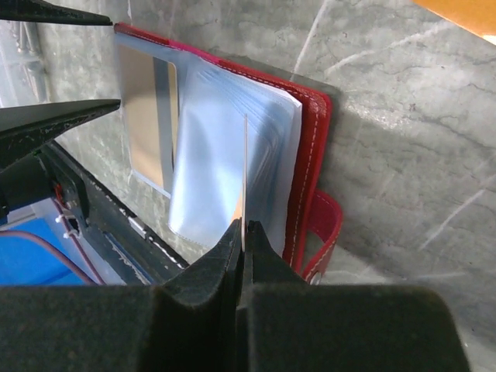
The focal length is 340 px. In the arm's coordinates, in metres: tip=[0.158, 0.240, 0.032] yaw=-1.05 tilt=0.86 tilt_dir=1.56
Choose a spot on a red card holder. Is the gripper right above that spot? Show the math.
Red card holder: at (315, 209)
Going straight down, the gripper lands at: (281, 208)
Gap right in the picture ≈ 0.022 m
Gap up in the picture ≈ 0.010 m
Picture right, in the arm's axes = (cos(yaw), sin(yaw)) = (cos(-1.05), sin(-1.05)) = (0.498, -0.867)
Picture up, in the arm's axes = (-sin(yaw), cos(yaw)) = (0.867, 0.498)
Move = gap right * picture right + gap up * picture up = 0.022 * (0.498, -0.867) + 0.010 * (0.867, 0.498) = (0.020, -0.014) m
New position = tip + move = (0.158, 0.240) + (0.020, -0.014) = (0.178, 0.226) m
Distance to move = sqrt(0.020^2 + (-0.014)^2) = 0.024 m
Lined up (within 0.02 m)? 0.024 >= 0.02, so no
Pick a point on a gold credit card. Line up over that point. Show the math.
Gold credit card: at (150, 92)
Going straight down, the gripper lands at: (281, 208)
Gap right in the picture ≈ -0.089 m
Gap up in the picture ≈ 0.044 m
Picture right, in the arm's axes = (cos(yaw), sin(yaw)) = (cos(-1.05), sin(-1.05)) = (0.498, -0.867)
Picture up, in the arm's axes = (-sin(yaw), cos(yaw)) = (0.867, 0.498)
Move = gap right * picture right + gap up * picture up = -0.089 * (0.498, -0.867) + 0.044 * (0.867, 0.498) = (-0.006, 0.099) m
New position = tip + move = (0.158, 0.240) + (-0.006, 0.099) = (0.152, 0.339) m
Distance to move = sqrt((-0.006)^2 + 0.099^2) = 0.099 m
Lined up before moving (within 0.02 m)? 0.099 >= 0.02, so no
